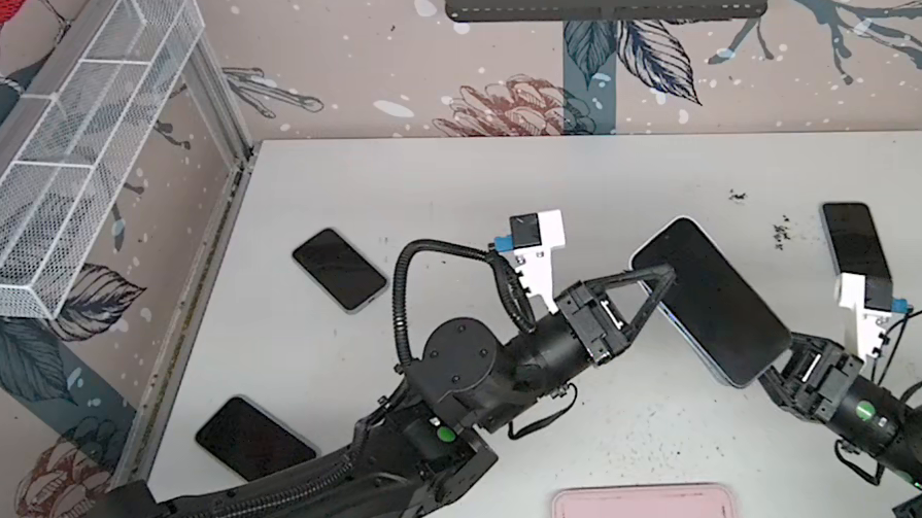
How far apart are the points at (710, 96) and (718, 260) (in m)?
0.640
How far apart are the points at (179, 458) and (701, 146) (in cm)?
87.9
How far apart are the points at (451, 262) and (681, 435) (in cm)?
42.9
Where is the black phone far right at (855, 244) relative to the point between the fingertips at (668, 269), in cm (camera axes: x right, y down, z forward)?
34.5, 0.1, 45.6
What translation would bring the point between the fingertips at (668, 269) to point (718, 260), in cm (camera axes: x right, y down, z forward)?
4.5, -0.8, 0.3
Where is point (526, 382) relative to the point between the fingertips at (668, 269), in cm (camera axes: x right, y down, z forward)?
-12.2, 9.1, -3.4
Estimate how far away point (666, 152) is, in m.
1.255
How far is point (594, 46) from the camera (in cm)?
117.3
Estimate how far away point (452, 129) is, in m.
1.281
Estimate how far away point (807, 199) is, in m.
1.177
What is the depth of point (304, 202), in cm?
118.5
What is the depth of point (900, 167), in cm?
122.8
